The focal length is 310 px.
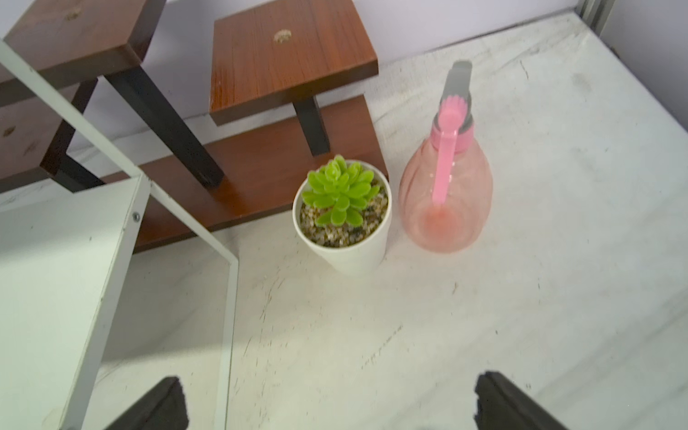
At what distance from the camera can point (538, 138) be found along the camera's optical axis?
37.9 cm

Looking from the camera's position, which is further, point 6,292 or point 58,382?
point 6,292

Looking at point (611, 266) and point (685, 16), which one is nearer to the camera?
point (611, 266)

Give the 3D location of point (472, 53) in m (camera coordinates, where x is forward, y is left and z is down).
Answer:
(0.475, -0.193, -0.228)

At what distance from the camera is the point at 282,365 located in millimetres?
304

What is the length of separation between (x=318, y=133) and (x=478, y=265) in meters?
0.230

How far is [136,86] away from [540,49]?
0.520 metres

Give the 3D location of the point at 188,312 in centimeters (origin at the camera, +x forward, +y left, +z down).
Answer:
(35.3, 18.4, 10.8)

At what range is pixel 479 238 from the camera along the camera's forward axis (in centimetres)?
33.1

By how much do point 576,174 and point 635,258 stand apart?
9.5 centimetres

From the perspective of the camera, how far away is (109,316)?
184 mm

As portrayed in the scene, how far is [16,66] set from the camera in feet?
0.562

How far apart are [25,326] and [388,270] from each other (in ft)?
0.958

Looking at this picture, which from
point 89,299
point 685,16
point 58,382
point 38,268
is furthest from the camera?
point 685,16

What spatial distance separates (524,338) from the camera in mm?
278

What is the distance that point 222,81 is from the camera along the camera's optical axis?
0.278m

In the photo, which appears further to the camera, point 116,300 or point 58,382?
point 116,300

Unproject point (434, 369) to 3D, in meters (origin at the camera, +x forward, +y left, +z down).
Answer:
(0.279, -0.080, 0.128)

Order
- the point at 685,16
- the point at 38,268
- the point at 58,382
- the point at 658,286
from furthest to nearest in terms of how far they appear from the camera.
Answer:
the point at 685,16, the point at 658,286, the point at 38,268, the point at 58,382

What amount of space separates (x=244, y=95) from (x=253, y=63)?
4.2 cm

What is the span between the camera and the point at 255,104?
0.861ft

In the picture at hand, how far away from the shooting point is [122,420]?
0.230 ft

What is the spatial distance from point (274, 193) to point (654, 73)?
503 millimetres
